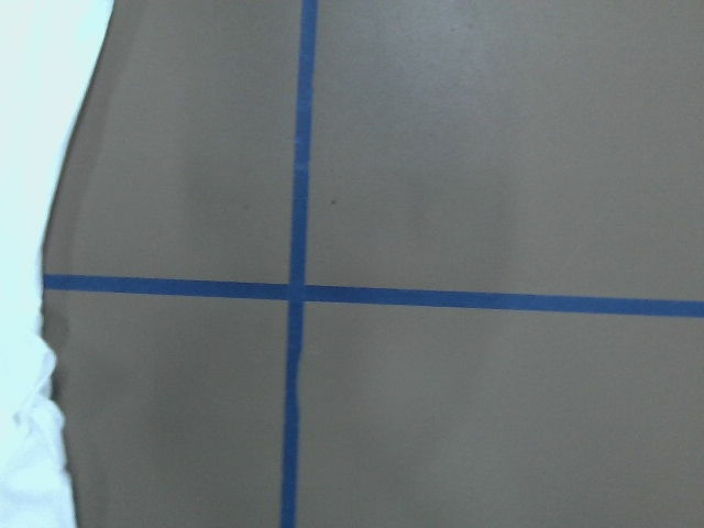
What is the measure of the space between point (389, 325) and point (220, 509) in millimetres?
155

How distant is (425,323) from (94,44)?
10.73 inches

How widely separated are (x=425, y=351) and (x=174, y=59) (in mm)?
240

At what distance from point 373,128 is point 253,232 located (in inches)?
3.89

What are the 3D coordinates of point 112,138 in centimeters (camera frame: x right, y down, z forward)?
(-15.2, -7.8, 32.0)

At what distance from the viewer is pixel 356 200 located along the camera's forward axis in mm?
315

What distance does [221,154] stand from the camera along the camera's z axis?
31.8cm

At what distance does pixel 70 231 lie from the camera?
32.0 cm

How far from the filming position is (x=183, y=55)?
32.0 cm

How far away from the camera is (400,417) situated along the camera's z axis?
312mm

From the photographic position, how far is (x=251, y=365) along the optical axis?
0.315 m

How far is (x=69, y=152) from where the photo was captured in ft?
1.054

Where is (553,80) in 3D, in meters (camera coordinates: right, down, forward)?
(0.123, -0.112, 0.312)

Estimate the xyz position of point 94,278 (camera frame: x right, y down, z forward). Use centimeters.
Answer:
(-16.3, 1.0, 31.9)

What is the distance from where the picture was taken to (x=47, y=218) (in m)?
0.320

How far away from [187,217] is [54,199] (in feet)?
0.282

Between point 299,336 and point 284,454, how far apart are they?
0.074 m

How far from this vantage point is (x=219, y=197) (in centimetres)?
31.7
